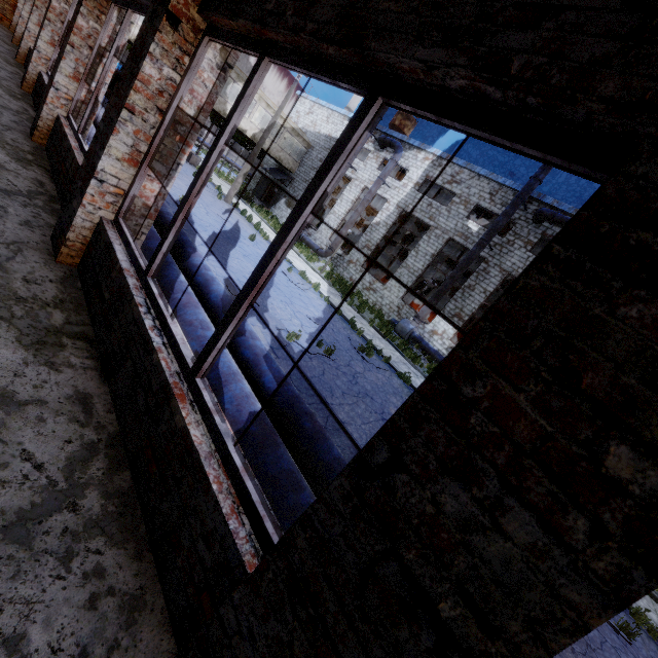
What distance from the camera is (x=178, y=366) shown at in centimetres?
238

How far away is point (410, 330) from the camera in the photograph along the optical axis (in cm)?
2052

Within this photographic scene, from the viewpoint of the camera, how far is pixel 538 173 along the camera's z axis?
18.0 metres

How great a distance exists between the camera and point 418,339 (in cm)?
2031

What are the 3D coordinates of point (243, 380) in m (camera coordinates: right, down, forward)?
(-1.02, 0.62, 3.90)

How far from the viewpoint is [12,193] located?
4.27 meters

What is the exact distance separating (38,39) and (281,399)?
1135cm

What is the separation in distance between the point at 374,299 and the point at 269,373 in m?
20.3

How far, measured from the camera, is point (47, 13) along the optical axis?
320 inches

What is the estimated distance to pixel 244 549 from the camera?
1.59 metres

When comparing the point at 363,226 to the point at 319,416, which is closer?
the point at 319,416

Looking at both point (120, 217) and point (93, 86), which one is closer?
point (120, 217)

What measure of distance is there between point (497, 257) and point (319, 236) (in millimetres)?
14563

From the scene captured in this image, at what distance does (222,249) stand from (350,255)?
15.0 metres

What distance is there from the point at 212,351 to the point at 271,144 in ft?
105

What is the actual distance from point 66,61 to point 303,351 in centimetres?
752

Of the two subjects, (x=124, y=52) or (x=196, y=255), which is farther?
(x=124, y=52)

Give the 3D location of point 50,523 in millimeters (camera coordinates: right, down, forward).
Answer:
(-1517, 1063, 1795)

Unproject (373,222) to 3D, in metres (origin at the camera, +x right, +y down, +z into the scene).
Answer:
(3.46, -8.22, 25.42)

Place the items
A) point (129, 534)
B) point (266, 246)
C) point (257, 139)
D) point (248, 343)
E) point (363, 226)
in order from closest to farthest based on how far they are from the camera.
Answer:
point (129, 534) < point (248, 343) < point (266, 246) < point (257, 139) < point (363, 226)

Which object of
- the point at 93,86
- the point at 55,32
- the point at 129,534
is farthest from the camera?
the point at 55,32

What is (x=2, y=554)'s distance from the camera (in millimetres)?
1588

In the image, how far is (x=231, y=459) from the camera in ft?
6.16
